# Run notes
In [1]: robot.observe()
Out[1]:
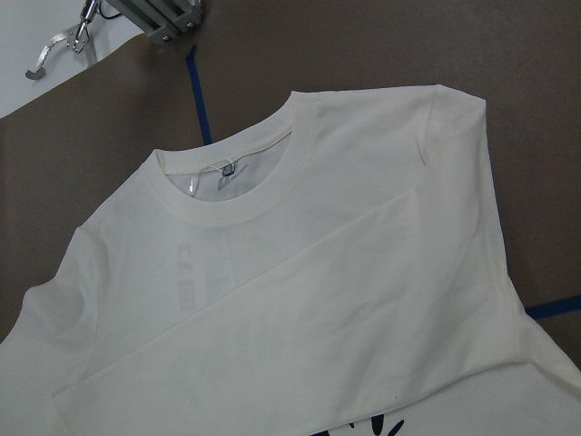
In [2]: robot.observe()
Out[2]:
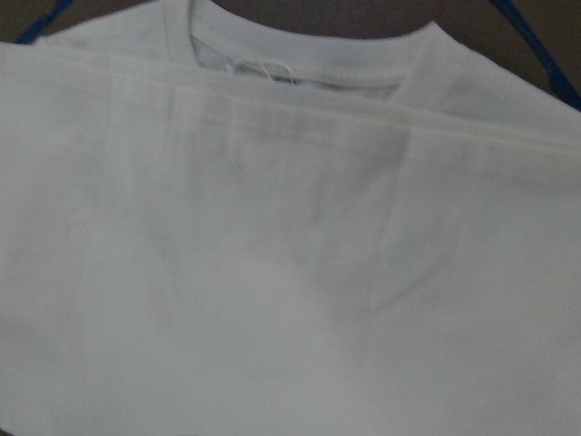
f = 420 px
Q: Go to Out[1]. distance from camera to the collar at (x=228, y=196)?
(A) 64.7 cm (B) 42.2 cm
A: (B) 42.2 cm
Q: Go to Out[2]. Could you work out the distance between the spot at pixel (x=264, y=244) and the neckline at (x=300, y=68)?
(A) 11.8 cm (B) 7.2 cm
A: (A) 11.8 cm
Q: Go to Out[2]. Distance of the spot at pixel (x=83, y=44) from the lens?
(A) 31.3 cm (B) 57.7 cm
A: (A) 31.3 cm
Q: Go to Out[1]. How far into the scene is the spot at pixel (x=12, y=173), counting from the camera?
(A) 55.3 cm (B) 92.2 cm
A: (A) 55.3 cm
